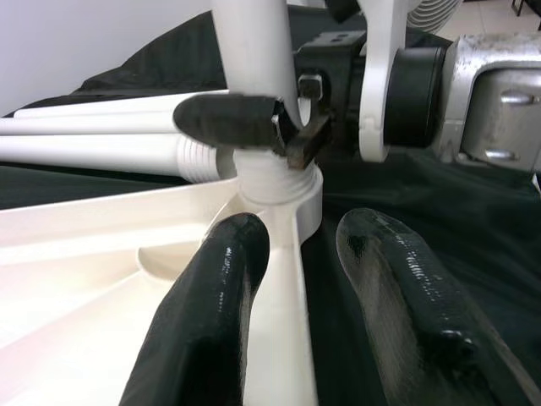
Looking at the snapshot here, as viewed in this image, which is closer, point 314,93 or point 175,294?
point 175,294

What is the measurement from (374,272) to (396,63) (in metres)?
0.110

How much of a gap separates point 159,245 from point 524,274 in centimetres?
20.4

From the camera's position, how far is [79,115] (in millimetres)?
349

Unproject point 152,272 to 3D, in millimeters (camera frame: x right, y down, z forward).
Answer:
(-66, 38, 189)

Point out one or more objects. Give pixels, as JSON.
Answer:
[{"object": "cloth", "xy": [330, 292]}]

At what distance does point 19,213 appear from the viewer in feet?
0.707

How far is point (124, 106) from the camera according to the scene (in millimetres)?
339

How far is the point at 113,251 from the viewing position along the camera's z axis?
206 mm

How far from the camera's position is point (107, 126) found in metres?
0.316

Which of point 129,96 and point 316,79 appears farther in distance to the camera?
point 129,96

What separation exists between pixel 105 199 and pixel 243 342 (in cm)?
18.4

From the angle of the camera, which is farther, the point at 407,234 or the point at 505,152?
the point at 505,152

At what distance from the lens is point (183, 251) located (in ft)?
0.642

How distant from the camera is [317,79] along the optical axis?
16.1cm

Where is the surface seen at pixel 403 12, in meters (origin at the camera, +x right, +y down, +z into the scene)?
(0.055, -0.081, 0.146)

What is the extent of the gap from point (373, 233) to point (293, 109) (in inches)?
4.20

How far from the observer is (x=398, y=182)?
253 mm
